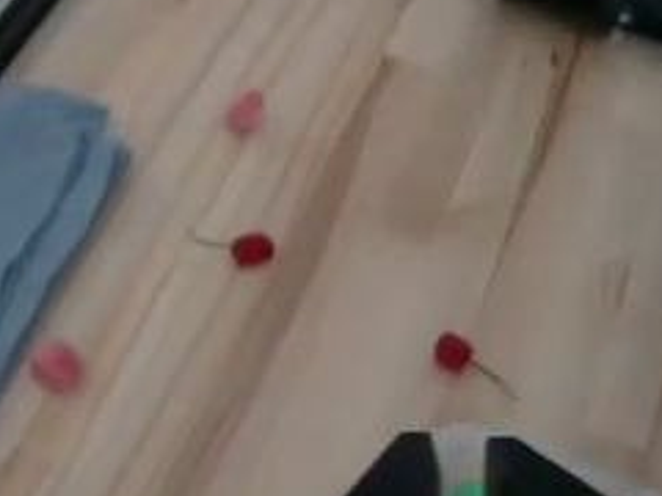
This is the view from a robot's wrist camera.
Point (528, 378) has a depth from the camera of 58 cm.
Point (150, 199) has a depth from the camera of 64 cm.
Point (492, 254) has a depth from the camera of 63 cm.
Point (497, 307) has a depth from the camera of 61 cm.
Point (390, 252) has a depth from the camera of 63 cm.
